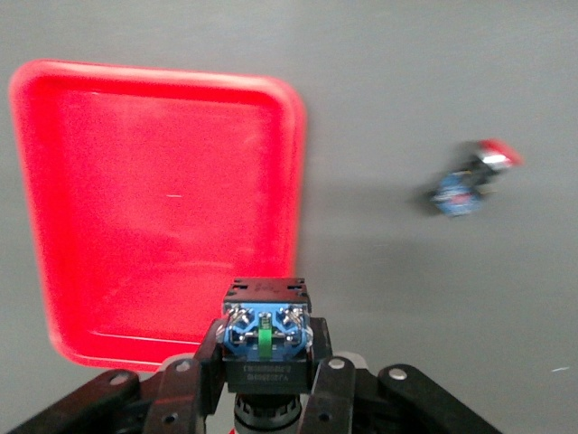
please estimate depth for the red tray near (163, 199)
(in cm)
Roughly 37.2 cm
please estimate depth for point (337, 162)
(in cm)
Roughly 35.6 cm
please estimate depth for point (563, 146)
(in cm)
Roughly 34.4 cm
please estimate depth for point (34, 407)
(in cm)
Roughly 47.3 cm
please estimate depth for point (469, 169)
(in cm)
Roughly 33.8 cm
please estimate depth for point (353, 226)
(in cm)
Roughly 37.7 cm
